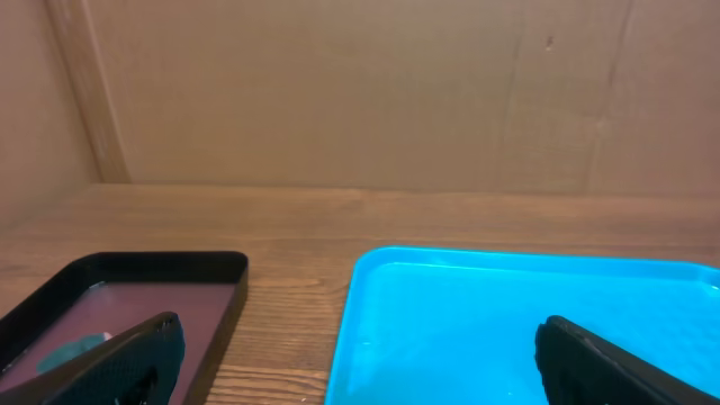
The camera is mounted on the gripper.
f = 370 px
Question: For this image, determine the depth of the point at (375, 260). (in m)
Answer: Approximately 0.421 m.

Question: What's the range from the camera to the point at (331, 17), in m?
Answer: Approximately 0.538 m.

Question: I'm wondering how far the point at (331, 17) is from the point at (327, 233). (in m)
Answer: Approximately 0.318 m.

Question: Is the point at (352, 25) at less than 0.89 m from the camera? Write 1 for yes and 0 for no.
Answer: 1

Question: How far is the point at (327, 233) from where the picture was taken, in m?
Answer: Approximately 0.502 m.

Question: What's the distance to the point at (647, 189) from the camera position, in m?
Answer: Approximately 0.598 m.

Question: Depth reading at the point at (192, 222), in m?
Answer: Approximately 0.533 m.

